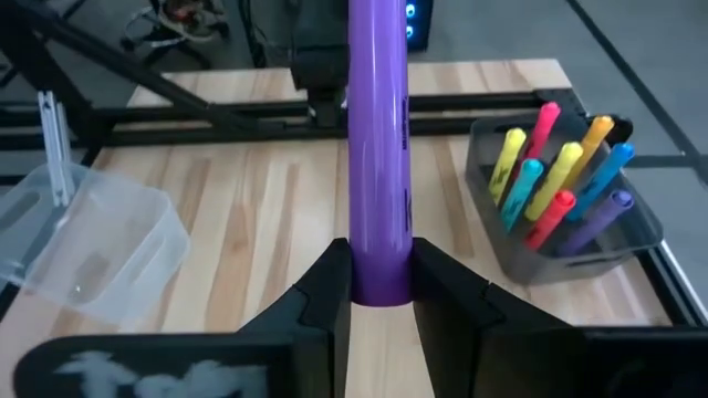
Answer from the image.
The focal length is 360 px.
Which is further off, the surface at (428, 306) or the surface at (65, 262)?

the surface at (65, 262)

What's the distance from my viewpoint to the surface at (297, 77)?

roughly 44.4 centimeters

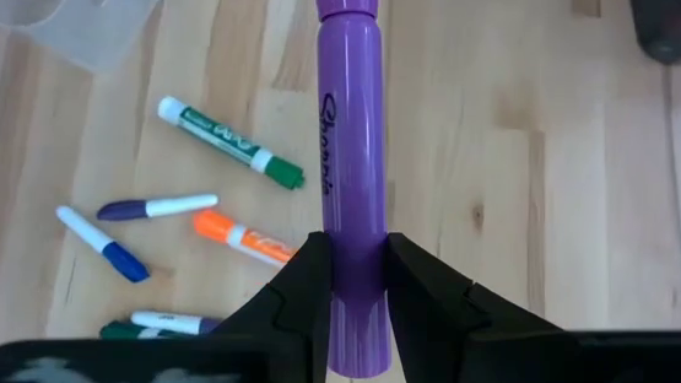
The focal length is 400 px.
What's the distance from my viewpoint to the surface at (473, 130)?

roughly 30.1 centimeters

